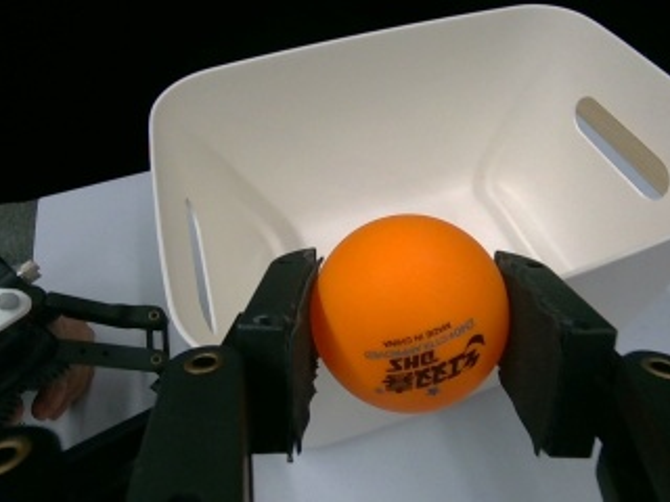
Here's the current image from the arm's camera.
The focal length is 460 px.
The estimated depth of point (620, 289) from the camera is 20.0 cm.
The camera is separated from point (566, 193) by 31.0 cm.
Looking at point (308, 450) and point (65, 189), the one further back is point (65, 189).
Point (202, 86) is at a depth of 25.0 cm.
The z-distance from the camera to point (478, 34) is 27.7 cm.
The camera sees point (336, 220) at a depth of 36.3 cm.
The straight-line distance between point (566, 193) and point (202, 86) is 24.7 cm.
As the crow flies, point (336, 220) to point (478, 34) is 16.5 cm.
